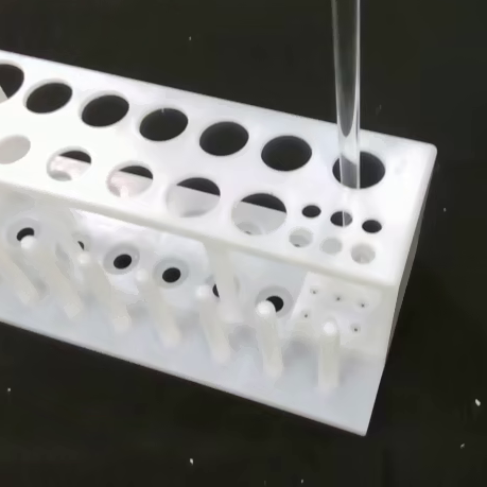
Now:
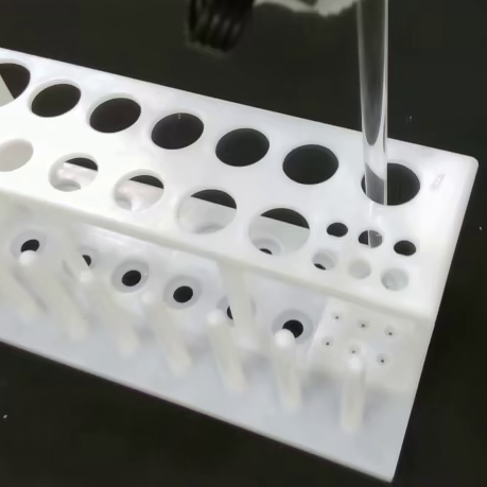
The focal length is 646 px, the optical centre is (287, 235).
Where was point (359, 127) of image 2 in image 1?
[334, 120]
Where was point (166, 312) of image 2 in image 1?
[157, 290]
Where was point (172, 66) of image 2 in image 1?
[154, 60]
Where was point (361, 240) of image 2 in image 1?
[333, 220]
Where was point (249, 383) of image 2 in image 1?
[235, 354]
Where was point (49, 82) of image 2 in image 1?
[42, 81]
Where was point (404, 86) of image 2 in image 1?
[373, 77]
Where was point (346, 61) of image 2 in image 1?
[318, 53]
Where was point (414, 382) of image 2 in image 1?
[383, 347]
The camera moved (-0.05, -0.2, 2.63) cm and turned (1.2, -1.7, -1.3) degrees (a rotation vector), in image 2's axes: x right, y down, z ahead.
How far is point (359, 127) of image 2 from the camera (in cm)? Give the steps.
Same point in image 1: (334, 120)
Lens distortion: small
Without the rotation = (334, 120) rotated by (-1.2, 1.7, 1.3) degrees = (356, 135)
Disparity in y = 135 - 127 = 8 px, too small to triangulate
Estimated depth ≈ 37.2 cm
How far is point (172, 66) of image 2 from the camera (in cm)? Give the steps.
Same point in image 1: (154, 60)
Lens distortion: small
Without the rotation = (154, 60) rotated by (-1.2, 1.7, 1.3) degrees = (178, 73)
Disparity in y = 73 - 66 = 7 px, too small to triangulate
Estimated depth ≈ 40.7 cm
